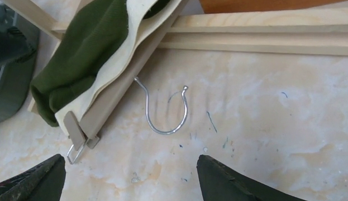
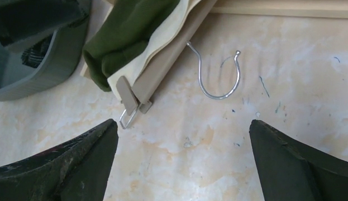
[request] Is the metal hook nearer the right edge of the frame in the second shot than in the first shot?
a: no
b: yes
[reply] b
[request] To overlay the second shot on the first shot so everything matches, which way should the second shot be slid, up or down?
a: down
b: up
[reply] a
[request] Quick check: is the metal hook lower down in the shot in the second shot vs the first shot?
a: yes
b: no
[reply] b
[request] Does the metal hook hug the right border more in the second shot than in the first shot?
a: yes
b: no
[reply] a
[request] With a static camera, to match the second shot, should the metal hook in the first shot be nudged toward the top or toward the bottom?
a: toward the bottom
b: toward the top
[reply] b
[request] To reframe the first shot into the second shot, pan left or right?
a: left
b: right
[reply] a
